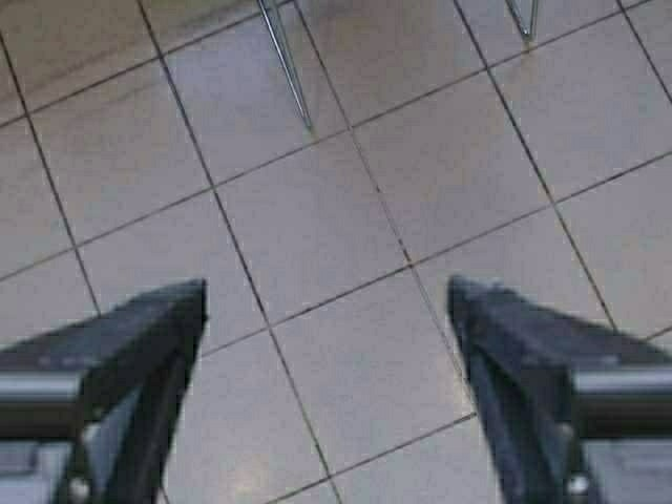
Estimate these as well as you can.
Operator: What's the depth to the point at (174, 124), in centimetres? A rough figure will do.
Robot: 130 centimetres.
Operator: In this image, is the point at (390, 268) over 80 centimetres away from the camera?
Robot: Yes.
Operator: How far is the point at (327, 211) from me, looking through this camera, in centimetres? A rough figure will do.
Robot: 128 centimetres.
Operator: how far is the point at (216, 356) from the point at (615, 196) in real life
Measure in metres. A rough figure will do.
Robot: 0.77 metres.
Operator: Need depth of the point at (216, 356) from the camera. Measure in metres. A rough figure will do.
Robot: 1.25 metres.
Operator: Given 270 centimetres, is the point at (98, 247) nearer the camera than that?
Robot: Yes.
